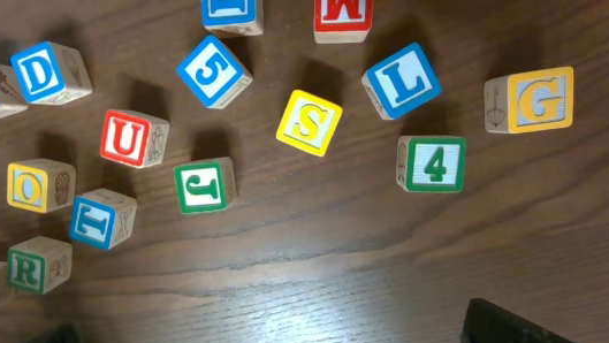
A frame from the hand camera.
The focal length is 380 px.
Query: If the red-framed cube at (135,131) were knocked straight sideways toward the farther of the photo's left and right edges, which edge would it head for, right or left?
Result: Right.
Query: Poking the red-framed cube at (135,131) so it moves away from the image's vertical centre line: left or right side?
Result: Right.
